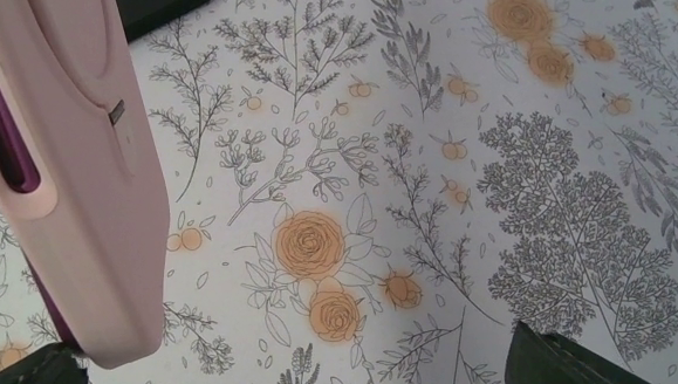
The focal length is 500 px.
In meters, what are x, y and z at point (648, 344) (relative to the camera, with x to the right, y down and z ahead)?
(0.164, 0.081, 0.280)

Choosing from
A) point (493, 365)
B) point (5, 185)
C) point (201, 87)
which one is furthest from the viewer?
point (201, 87)

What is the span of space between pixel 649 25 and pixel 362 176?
23.9 centimetres

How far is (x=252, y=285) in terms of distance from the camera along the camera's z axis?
0.879 feet

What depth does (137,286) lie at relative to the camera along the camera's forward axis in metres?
0.095

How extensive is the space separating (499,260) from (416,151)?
7.9cm

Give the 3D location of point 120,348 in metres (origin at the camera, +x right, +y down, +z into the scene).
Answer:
(-0.041, 0.029, 0.090)

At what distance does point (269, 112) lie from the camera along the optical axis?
12.15 inches

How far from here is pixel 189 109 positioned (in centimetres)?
30.3

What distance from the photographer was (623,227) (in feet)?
1.001

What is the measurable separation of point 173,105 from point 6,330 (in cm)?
15.4

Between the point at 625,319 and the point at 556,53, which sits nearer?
the point at 625,319

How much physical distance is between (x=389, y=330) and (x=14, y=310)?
0.197m

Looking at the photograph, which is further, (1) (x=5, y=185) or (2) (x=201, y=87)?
(2) (x=201, y=87)

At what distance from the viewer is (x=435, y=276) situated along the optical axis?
281mm

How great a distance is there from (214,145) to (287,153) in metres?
0.044

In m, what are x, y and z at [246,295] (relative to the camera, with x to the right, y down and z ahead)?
(-0.050, 0.055, 0.266)

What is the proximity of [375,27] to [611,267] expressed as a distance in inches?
8.11

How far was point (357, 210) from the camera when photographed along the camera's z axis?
0.955 ft

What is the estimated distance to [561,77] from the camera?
1.121 ft

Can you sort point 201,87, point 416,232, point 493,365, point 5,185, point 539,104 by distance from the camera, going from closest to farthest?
point 5,185 → point 493,365 → point 416,232 → point 201,87 → point 539,104

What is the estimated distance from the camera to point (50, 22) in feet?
0.254

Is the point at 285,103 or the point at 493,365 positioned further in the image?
the point at 285,103
